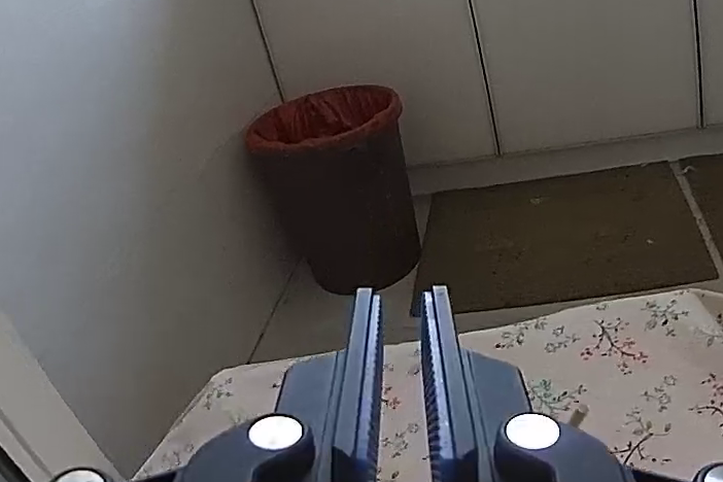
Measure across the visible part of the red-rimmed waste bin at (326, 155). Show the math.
Real size: about 22.4 cm
Edge pixels: (273, 202), (407, 179)
Size in pixels = sqrt((407 - 273)^2 + (202 - 179)^2) = 136 px
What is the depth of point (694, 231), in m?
0.995
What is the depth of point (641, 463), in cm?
38.1
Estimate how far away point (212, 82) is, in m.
0.990
